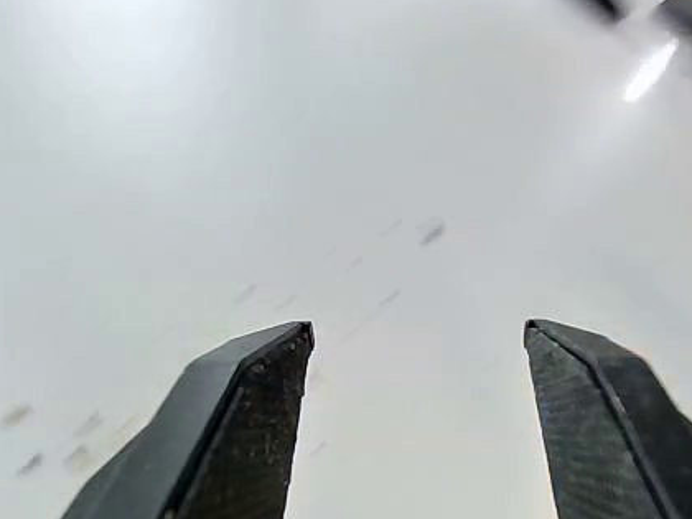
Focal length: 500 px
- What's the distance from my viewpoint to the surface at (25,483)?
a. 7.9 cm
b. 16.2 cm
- b. 16.2 cm
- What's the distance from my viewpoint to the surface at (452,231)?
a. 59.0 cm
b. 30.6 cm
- b. 30.6 cm
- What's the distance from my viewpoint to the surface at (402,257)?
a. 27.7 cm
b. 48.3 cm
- a. 27.7 cm
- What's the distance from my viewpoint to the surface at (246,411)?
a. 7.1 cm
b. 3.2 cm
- a. 7.1 cm
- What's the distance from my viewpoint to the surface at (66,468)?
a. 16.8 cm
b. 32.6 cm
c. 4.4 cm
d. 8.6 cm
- a. 16.8 cm
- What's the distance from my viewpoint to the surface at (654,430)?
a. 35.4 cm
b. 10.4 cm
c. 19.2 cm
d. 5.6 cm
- d. 5.6 cm
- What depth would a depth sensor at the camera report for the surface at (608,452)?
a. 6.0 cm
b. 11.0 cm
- a. 6.0 cm
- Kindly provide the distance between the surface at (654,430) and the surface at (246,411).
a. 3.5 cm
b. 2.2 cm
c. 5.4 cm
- c. 5.4 cm
